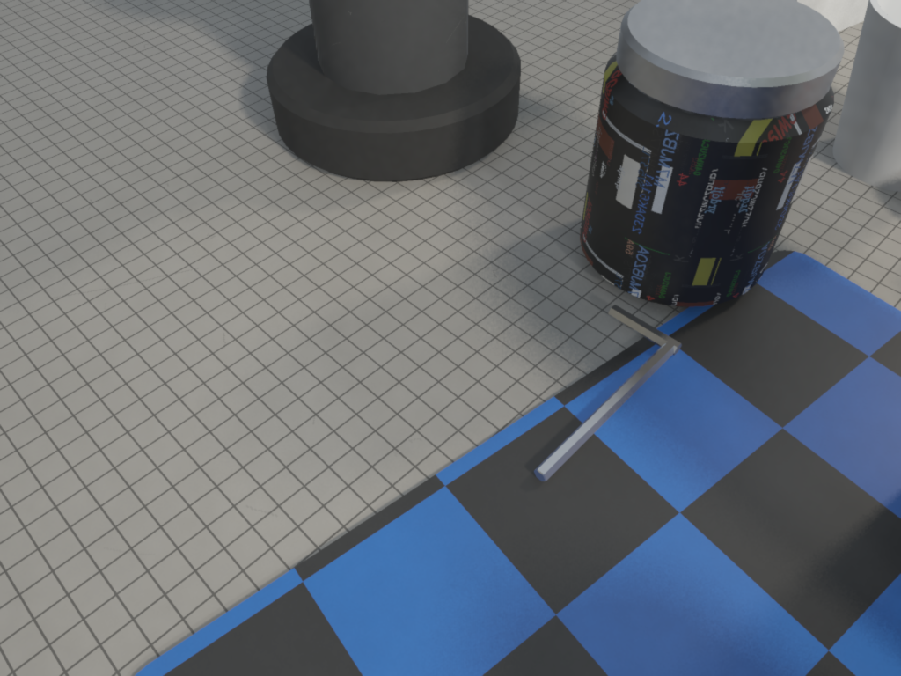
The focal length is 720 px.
Q: What's the distance from my viewpoint to the hex key near 617,396?
A: approximately 266 mm
Q: What's the camera depth reading for the jar near 704,143?
A: approximately 240 mm
Q: Point 354,95 is further than point 451,319 by how much?
A: approximately 56 mm
Q: Please tell me whether point 788,220 or point 309,37 is farther from the camera.
A: point 309,37
Q: How far off is point 786,90 from whoever took this picture?
A: approximately 228 mm
Q: Of point 275,79 and point 785,30, which one is farther from the camera?
A: point 275,79
